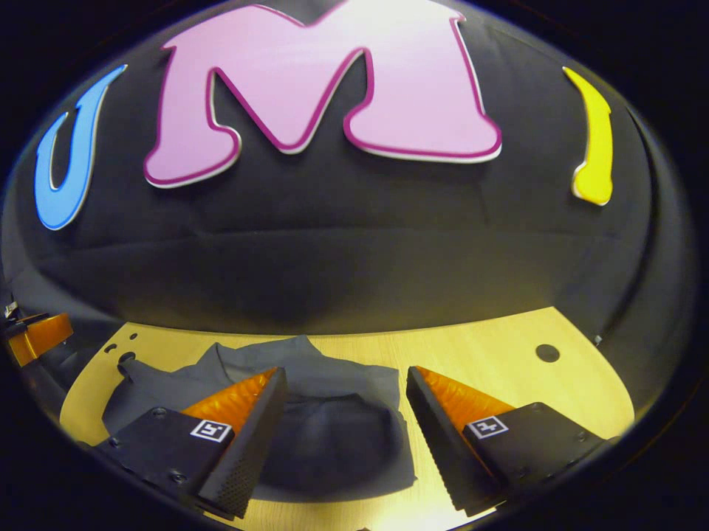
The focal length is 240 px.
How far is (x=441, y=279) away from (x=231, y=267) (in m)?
0.273

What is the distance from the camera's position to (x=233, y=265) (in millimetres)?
261

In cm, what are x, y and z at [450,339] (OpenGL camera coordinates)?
(17.1, -14.6, -37.5)

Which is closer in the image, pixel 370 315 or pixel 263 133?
pixel 263 133

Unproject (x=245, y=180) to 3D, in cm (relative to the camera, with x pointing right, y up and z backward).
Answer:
(-10.1, 9.2, -19.3)

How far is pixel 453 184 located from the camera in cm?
21.4

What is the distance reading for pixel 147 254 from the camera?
230mm

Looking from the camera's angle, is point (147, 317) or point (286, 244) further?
point (147, 317)

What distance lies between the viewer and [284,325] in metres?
0.362

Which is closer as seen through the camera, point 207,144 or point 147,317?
point 207,144

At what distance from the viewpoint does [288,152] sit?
0.179 metres

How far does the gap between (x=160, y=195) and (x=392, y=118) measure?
0.814 ft

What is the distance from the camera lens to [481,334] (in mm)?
375

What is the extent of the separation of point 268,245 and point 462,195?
21.8 cm

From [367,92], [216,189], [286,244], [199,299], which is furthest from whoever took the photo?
[199,299]

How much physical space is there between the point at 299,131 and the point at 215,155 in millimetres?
80

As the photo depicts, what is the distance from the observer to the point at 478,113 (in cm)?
16.0

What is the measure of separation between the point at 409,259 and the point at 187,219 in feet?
0.855

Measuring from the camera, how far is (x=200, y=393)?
0.248 metres

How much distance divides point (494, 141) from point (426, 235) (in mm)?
144

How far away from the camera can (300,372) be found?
0.301 m

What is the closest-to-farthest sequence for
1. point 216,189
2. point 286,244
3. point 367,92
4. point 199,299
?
point 367,92, point 216,189, point 286,244, point 199,299

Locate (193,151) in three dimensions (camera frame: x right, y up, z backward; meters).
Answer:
(-0.147, 0.122, -0.157)
